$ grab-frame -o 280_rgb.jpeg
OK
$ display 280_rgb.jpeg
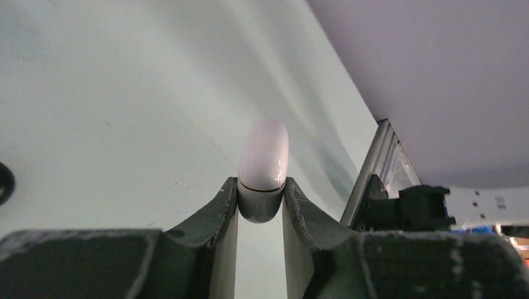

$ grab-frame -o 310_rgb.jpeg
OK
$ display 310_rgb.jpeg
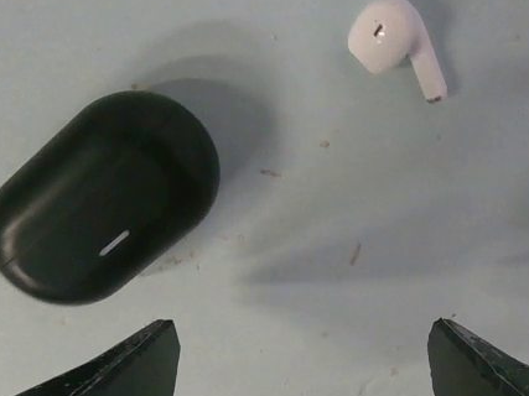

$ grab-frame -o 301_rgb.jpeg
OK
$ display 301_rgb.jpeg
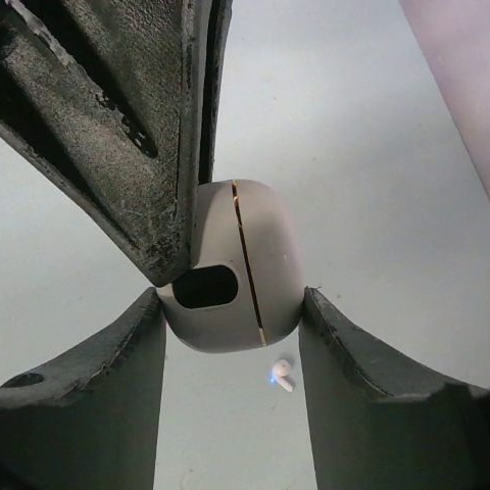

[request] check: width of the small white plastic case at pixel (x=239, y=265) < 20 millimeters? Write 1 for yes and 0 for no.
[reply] 0
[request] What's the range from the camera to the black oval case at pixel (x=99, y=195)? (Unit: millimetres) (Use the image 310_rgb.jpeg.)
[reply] 128
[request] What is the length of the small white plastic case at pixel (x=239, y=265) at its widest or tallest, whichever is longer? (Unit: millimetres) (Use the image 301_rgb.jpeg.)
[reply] 51
